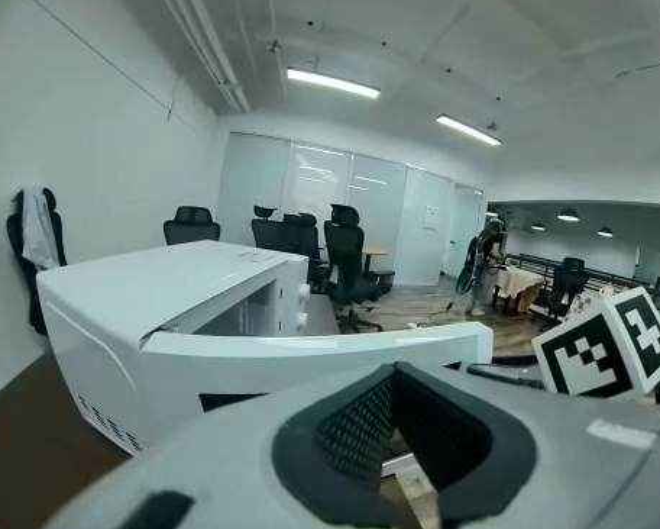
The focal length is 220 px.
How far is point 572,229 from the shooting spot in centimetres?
308.6

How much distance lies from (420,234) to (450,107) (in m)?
2.58

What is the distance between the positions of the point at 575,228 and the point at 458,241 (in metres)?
3.03

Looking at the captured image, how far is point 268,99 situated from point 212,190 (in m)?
1.86

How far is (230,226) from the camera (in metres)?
3.81

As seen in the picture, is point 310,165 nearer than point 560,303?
No

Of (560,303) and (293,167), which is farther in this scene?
(293,167)

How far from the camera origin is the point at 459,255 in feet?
14.02

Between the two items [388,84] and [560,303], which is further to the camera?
[388,84]

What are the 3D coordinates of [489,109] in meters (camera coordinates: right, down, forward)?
(2.733, -2.900, 2.761)

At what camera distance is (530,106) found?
2.19 m

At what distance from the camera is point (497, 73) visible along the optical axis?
1.96 metres

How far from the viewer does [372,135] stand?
368.3 cm

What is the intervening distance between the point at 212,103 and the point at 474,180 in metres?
5.23

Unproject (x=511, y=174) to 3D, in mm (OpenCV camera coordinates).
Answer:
(3604, -1895, 3274)

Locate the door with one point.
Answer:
[309, 355]

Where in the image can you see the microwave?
(151, 293)

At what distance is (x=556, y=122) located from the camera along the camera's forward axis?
6.676 feet

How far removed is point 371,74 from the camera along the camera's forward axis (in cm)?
286.1
